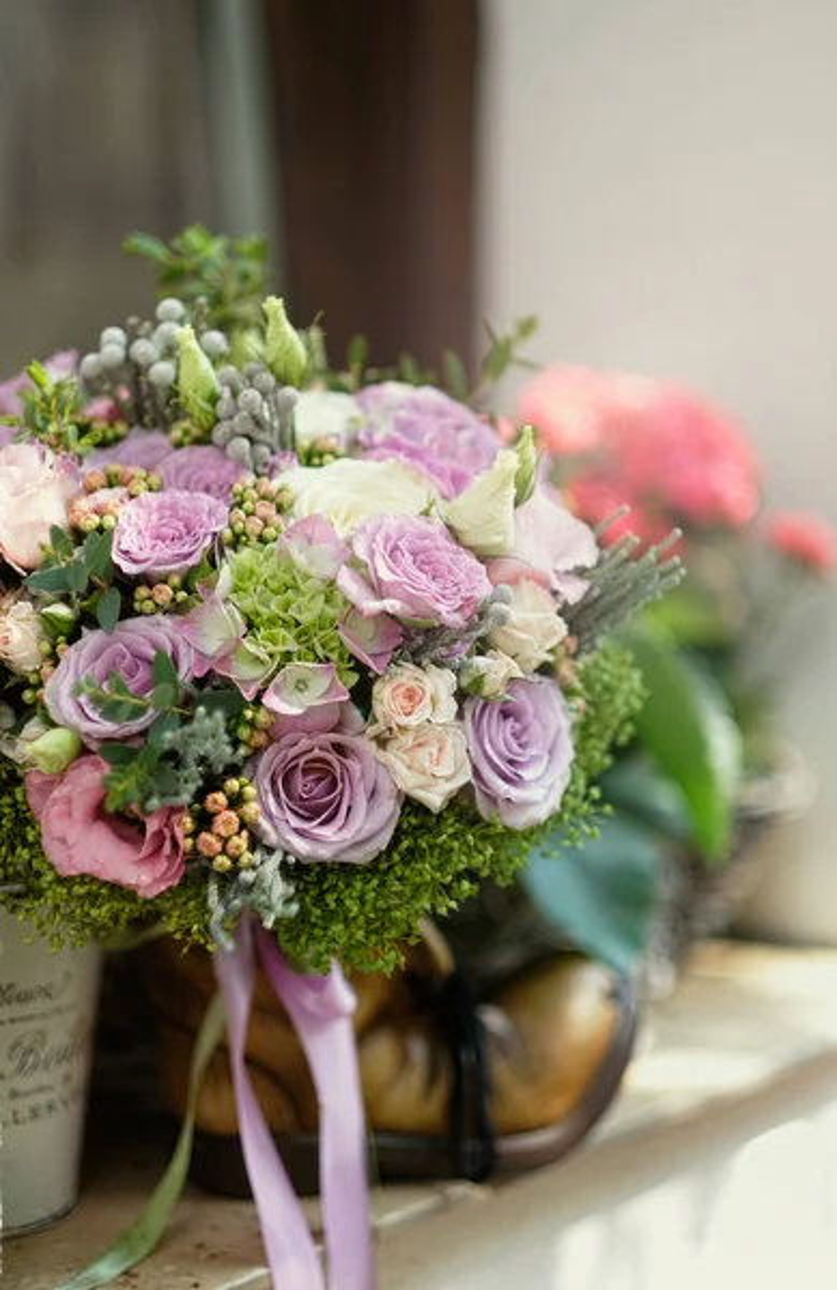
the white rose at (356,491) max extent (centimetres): 6.1
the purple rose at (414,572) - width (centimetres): 5.5
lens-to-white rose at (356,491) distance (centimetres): 94.7
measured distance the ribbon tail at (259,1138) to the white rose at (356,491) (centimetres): 28.7
